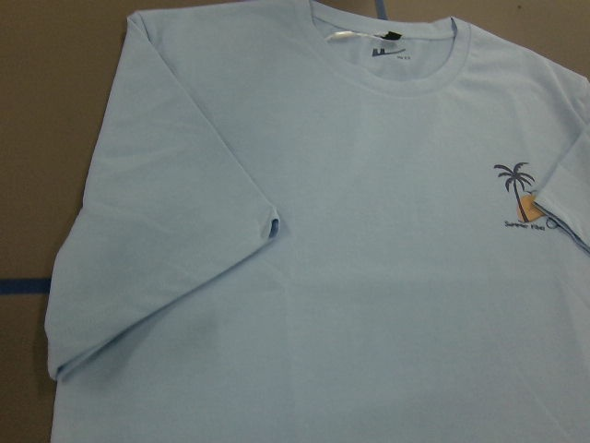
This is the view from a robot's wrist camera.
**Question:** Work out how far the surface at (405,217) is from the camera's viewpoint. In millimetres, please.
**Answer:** 346 mm

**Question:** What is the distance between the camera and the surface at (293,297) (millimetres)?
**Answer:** 300 mm

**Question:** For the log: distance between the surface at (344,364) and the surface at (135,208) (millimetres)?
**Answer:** 179 mm

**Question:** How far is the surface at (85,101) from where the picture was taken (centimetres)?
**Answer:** 32.3 cm

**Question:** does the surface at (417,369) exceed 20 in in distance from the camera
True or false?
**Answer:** false

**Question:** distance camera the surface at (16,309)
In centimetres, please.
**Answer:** 25.8 cm

